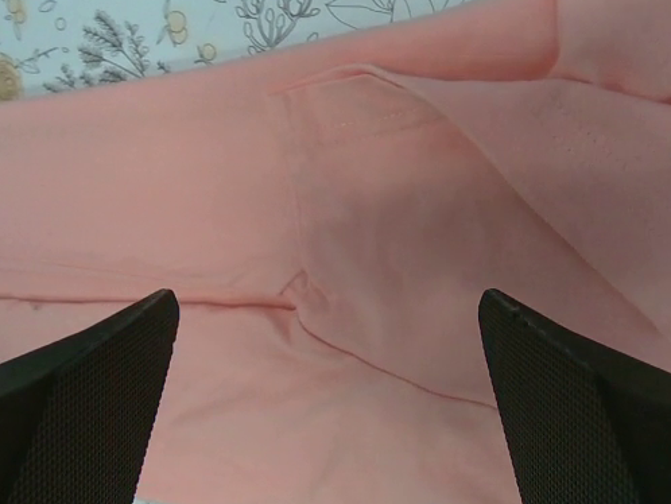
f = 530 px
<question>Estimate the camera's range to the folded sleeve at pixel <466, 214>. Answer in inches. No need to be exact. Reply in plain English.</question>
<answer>The folded sleeve at pixel <466, 214> sits 8 inches from the camera.</answer>
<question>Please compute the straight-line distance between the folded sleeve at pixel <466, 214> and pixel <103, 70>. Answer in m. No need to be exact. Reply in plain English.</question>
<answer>The straight-line distance between the folded sleeve at pixel <466, 214> and pixel <103, 70> is 0.18 meters.</answer>
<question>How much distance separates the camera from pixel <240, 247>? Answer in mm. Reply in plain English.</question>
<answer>The range from the camera to pixel <240, 247> is 239 millimeters.</answer>
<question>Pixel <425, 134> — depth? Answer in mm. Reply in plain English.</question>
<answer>Pixel <425, 134> sits 192 millimeters from the camera.</answer>
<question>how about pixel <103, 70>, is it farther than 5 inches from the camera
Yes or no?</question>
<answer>yes</answer>
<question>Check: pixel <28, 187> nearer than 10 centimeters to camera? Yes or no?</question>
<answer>no</answer>
